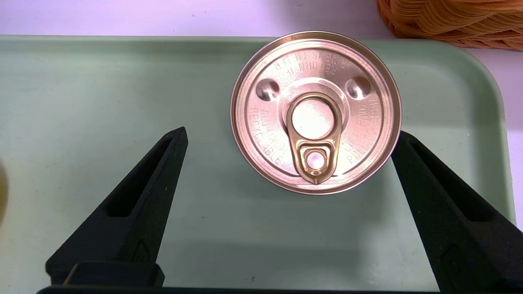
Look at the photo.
the round tin width estimate	7 centimeters
